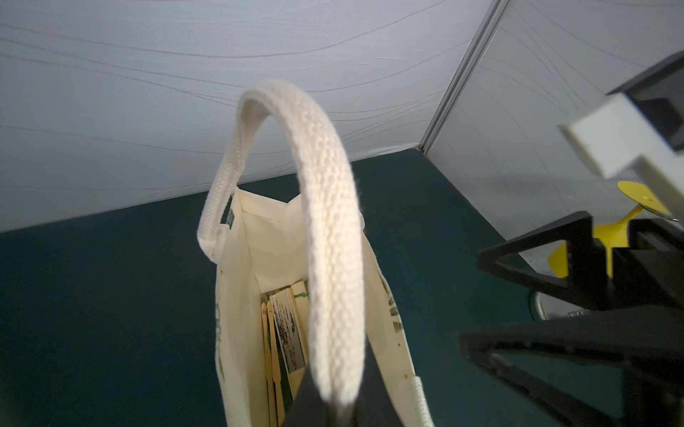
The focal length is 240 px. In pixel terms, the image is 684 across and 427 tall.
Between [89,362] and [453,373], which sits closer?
[89,362]

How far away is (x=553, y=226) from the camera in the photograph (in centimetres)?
17.8

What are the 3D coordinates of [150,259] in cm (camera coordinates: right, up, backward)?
(-34.1, -8.8, -43.2)

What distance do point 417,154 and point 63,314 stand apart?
0.85 meters

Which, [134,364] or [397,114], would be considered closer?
[134,364]

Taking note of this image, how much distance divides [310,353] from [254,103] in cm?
8.1

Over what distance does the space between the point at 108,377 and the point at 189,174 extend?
336 mm

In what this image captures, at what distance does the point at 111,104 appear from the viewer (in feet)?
1.19

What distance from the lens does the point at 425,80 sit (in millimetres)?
619

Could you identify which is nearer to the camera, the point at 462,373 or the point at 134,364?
the point at 134,364

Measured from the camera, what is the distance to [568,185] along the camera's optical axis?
0.52m

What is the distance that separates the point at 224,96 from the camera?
42.7 cm

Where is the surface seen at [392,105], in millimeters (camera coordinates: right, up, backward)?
(140, 252, -630)

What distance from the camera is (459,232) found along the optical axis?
0.61 meters

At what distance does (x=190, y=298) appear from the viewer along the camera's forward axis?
40.5cm

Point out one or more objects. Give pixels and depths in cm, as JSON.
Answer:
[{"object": "raised handle", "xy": [325, 221], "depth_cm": 6.3}, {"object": "folding fans", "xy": [287, 325], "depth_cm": 33.2}]

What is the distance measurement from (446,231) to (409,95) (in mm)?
346

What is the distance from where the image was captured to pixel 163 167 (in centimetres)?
47.0
